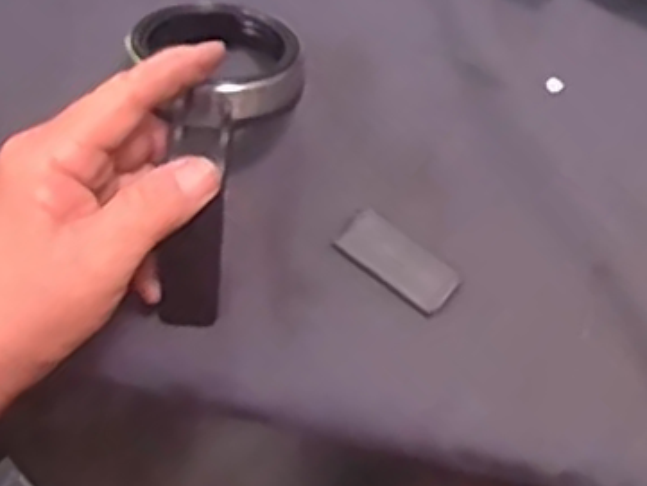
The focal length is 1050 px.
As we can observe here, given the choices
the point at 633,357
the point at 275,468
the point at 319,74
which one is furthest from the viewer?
the point at 275,468

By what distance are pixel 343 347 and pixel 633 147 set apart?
0.15 metres

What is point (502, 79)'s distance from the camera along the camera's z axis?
45.2 centimetres

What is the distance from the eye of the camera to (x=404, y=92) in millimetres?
449

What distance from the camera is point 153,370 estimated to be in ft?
1.35

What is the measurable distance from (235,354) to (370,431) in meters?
0.06

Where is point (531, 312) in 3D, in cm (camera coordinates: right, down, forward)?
(8.2, 2.7, 41.4)

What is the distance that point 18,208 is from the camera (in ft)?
1.17

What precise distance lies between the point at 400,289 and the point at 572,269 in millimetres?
69

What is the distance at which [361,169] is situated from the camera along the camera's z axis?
43.5cm

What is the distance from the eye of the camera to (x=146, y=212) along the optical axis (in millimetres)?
362

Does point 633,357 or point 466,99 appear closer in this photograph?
point 633,357

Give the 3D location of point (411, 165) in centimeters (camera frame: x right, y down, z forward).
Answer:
(3.7, -3.2, 43.7)

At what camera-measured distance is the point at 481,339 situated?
0.41m

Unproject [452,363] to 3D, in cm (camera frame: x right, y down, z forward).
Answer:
(5.0, 4.6, 40.9)

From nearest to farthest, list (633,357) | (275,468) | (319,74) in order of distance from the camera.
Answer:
1. (633,357)
2. (319,74)
3. (275,468)

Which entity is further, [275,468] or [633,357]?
[275,468]

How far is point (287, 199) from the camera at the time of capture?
430mm

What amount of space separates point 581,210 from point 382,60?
10.7 centimetres

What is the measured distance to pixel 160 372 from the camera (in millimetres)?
411

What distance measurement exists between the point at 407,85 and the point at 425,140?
27 millimetres

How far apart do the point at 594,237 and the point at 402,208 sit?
0.257ft
